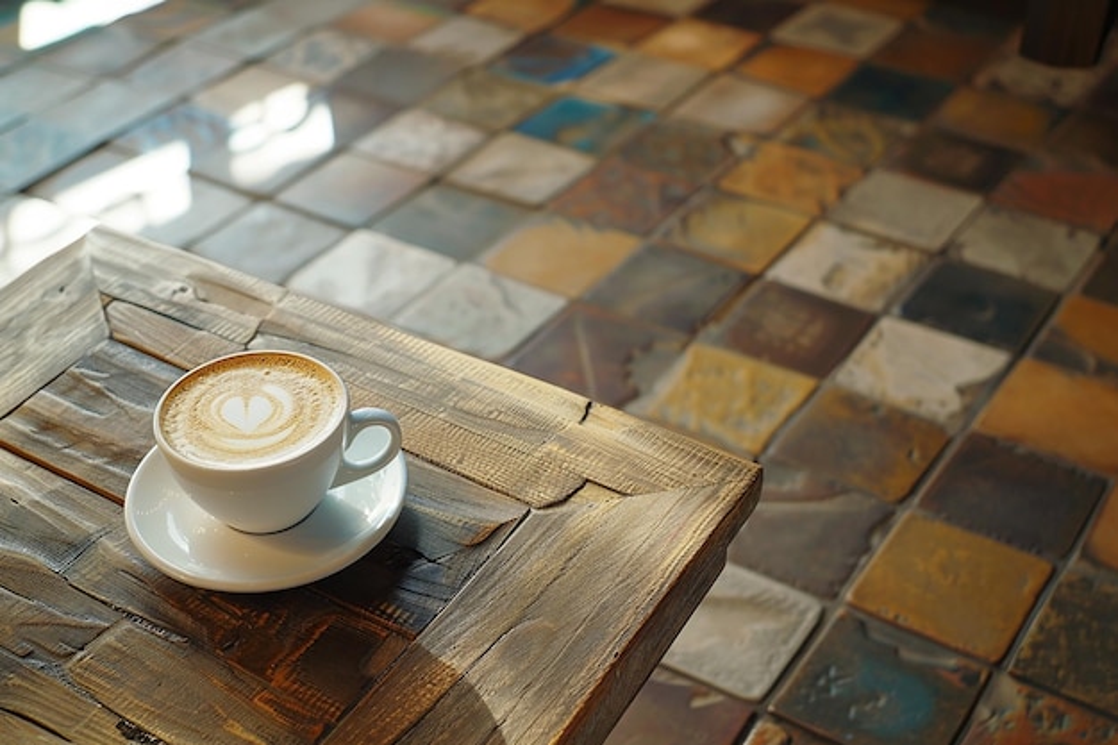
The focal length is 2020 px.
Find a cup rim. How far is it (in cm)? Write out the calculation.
Position in the image: (263, 463)
Edge pixels: (154, 433), (349, 399)
Apparent size = √((349 − 154)² + (433 − 399)²) = 198 px
Real size ≈ 9.5 cm
Depth = focal length × real size ÷ apparent size = 2020 × 9.5 ÷ 198 = 96.9 cm
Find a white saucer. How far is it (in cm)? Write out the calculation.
Position in the image: (258, 554)
Edge pixels: (129, 536), (390, 529)
Apparent size = √((390 − 129)² + (536 − 529)²) = 261 px
Real size ≈ 13.0 cm
Depth = focal length × real size ÷ apparent size = 2020 × 13.0 ÷ 261 = 100.6 cm
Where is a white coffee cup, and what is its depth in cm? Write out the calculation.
Position in the image: (265, 436)
Edge pixels: (156, 435), (400, 438)
Apparent size = √((400 − 156)² + (438 − 435)²) = 244 px
Real size ≈ 12.0 cm
Depth = focal length × real size ÷ apparent size = 2020 × 12.0 ÷ 244 = 99.3 cm
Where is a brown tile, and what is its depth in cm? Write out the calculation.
Position in the image: (951, 586)
Edge pixels: (867, 569), (1033, 602)
Apparent size = √((1033 − 867)² + (602 − 569)²) = 169 px
Real size ≈ 12.3 cm
Depth = focal length × real size ÷ apparent size = 2020 × 12.3 ÷ 169 = 147.0 cm
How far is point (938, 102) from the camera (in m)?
2.16
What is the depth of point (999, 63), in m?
2.24
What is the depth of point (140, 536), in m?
1.00
